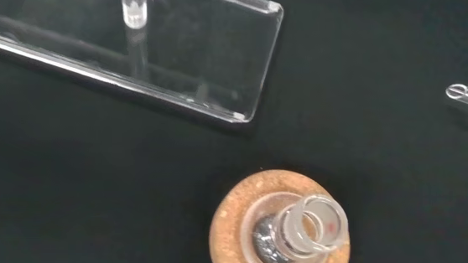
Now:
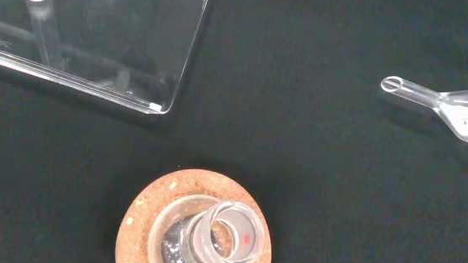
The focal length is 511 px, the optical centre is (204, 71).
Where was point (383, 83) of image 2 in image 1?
[448, 90]
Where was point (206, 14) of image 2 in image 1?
[280, 33]
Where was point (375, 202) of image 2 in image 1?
[444, 200]
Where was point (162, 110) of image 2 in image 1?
[245, 119]
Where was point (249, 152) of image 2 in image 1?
[324, 155]
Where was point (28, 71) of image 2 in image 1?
[130, 87]
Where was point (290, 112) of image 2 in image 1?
[361, 119]
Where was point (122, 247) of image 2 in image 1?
[218, 236]
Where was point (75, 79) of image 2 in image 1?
[169, 93]
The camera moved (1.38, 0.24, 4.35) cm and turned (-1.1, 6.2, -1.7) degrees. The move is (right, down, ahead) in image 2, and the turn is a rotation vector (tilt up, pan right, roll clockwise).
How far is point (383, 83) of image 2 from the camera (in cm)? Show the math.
Match in image 1: (448, 90)
Lens distortion: small
Corrected for the turn = (448, 90) rotated by (1.1, -6.2, 1.7) degrees = (383, 86)
Disparity in y = 86 - 83 = 3 px, too small to triangulate
Estimated depth ~ 34.0 cm
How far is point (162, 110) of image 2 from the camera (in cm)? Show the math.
Match in image 1: (245, 119)
Lens distortion: small
Corrected for the turn = (245, 119) rotated by (1.1, -6.2, 1.7) degrees = (188, 109)
Disparity in x = 188 - 162 = 26 px
Pixels from centre = 188 - 204 = -16 px
Depth = (focal length * move right - pixels from centre * move ahead) / disparity = (511 * 1.38 - (-16) * 4.35) / 26 = (705.18 - (-69.6)) / 26 = 774.78 / 26 = 29.8 cm
